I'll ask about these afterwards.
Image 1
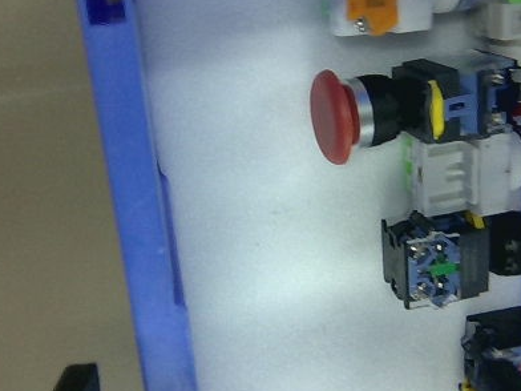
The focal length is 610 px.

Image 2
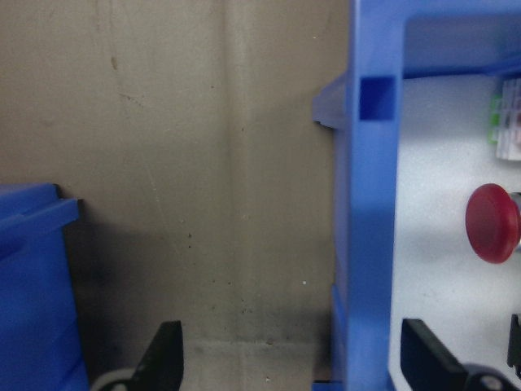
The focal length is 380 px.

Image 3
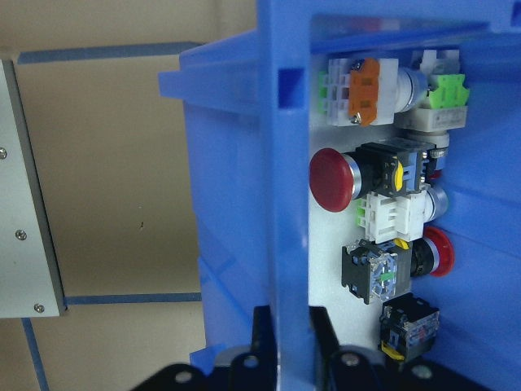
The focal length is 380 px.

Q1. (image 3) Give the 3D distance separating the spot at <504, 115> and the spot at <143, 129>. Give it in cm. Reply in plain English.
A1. Estimated: 28.4 cm.

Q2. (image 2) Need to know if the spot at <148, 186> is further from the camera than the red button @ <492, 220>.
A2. yes

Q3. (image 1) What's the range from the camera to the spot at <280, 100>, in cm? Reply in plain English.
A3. I'd say 27.4 cm.

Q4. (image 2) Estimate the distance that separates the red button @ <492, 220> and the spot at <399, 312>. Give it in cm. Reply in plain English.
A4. Around 7.9 cm, point to point.

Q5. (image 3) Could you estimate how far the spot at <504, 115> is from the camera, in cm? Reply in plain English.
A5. Maybe 23.9 cm.

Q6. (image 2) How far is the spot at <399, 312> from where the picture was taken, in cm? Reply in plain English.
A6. The spot at <399, 312> sits about 23.9 cm away.

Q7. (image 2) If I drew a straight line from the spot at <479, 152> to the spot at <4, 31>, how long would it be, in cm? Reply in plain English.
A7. They're about 28.7 cm apart.

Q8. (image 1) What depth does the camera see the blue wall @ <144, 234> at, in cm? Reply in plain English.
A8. About 15.9 cm from the camera.

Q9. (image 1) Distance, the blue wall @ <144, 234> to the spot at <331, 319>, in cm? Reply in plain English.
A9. Roughly 17.3 cm in a straight line.

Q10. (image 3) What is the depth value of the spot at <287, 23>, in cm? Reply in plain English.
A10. It's roughly 10.1 cm from the lens.

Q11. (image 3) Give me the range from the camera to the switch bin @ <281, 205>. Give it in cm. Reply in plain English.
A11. Approximately 11.5 cm.

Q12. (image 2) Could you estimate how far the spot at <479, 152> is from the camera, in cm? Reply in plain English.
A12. Looks like 21.6 cm.

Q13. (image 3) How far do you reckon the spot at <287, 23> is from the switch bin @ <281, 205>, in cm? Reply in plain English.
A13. Estimated: 5.1 cm.

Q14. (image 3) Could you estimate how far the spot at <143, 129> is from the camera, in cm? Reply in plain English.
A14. It's about 34.5 cm away.

